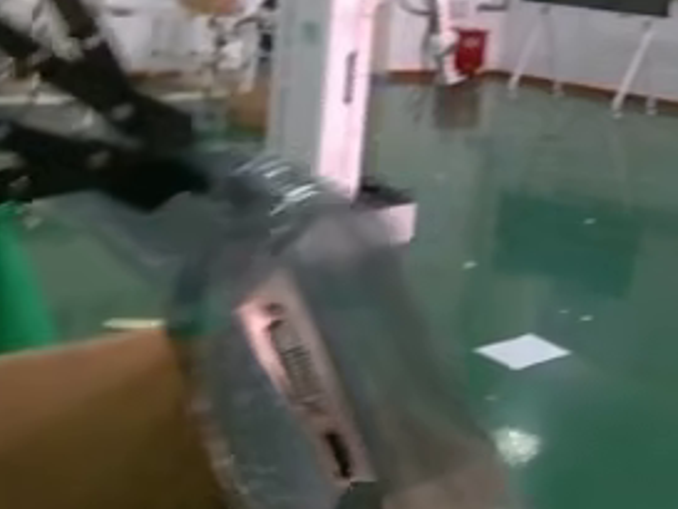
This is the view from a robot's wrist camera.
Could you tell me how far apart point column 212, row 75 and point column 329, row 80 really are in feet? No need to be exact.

9 feet

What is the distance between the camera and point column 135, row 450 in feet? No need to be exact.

2 feet

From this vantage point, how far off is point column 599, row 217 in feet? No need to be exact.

14 feet

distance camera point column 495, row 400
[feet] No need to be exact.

9 feet

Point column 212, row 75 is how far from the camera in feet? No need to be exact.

19 feet

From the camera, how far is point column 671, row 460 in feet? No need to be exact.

8 feet

